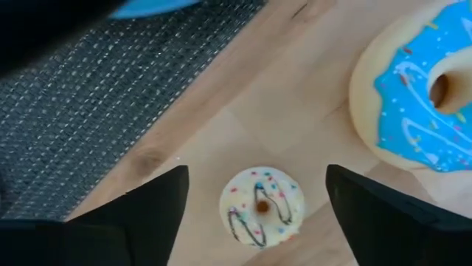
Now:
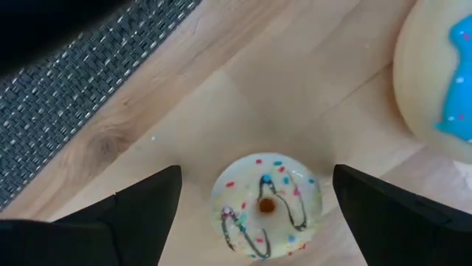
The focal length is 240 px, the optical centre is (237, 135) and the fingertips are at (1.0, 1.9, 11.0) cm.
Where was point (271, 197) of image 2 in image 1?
[265, 200]
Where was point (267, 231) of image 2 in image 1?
[263, 225]
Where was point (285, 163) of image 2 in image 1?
[273, 174]
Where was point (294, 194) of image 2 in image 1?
[280, 196]
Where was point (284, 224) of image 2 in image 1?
[275, 219]
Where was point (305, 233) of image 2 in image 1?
[291, 226]
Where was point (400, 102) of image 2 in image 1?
[355, 128]
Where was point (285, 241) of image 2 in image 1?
[277, 232]
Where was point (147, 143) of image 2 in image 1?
[174, 162]
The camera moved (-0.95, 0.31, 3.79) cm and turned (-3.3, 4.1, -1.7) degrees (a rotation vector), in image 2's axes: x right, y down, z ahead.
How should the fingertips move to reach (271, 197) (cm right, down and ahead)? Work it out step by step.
Same point in image 1: (265, 200)
Lens distortion: small
Without the rotation = (265, 200) rotated by (3.3, -4.1, 1.7) degrees = (246, 186)
Parallax in x = 246 − 271 = -25 px
Pixels from centre = 246 − 237 = 9 px
Depth = (focal length × move right − pixels from centre × move ahead) ÷ parallax = (240 × (-0.95) − 9 × 3.79) ÷ (-25) = (-228 − 34.11) ÷ (-25) = -262.11 ÷ (-25) = 10.5 cm
Right of the camera = (x − centre x) × depth ÷ focal length = (271 − 237) × 10.5 ÷ 240 = 1.5 cm
Down from the camera = (y − centre y) × depth ÷ focal length = (197 − 135) × 10.5 ÷ 240 = 2.7 cm
From the fingertips = (right, down, depth) − fingertips = (1.5, 2.7, 10.5) − (1.0, 1.9, 11.0) = (0.5, 0.8, -0.5) cm
Would the fingertips close on that exact spot? yes
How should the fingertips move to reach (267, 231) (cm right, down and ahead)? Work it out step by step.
Same point in image 1: (263, 225)
Lens distortion: small
Without the rotation = (263, 225) rotated by (3.3, -4.1, 1.7) degrees = (243, 210)
Parallax in x = 243 − 267 = -24 px
Pixels from centre = 243 − 237 = 6 px
Depth = (focal length × move right − pixels from centre × move ahead) ÷ parallax = (240 × (-0.95) − 6 × 3.79) ÷ (-24) = (-228 − 22.74) ÷ (-24) = -250.74 ÷ (-24) = 10.4 cm
Right of the camera = (x − centre x) × depth ÷ focal length = (267 − 237) × 10.4 ÷ 240 = 1.3 cm
Down from the camera = (y − centre y) × depth ÷ focal length = (231 − 135) × 10.4 ÷ 240 = 4.2 cm
From the fingertips = (right, down, depth) − fingertips = (1.3, 4.2, 10.4) − (1.0, 1.9, 11.0) = (0.3, 2.3, -0.6) cm
Would the fingertips close on that exact spot? no
